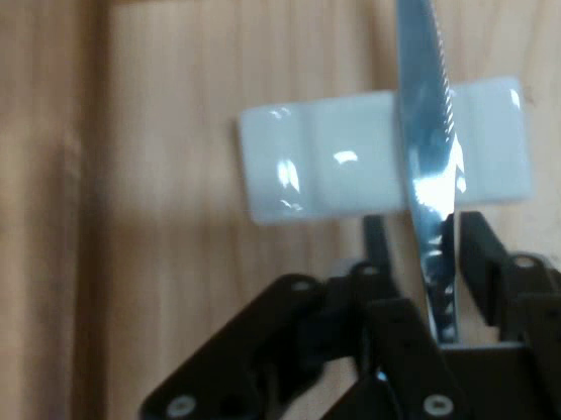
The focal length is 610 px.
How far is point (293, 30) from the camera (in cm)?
24.3
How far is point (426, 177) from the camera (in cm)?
20.0
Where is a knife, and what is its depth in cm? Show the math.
Location: (425, 117)
Edges: (399, 141), (455, 136)
Span in the image = sqrt((455 - 399)^2 + (141 - 136)^2) = 56 px
Physical span ≈ 1.8 cm
Depth = focal length * physical span / span in the image = 610 * 1.8 / 56 = 19.6 cm
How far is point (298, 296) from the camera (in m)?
0.137
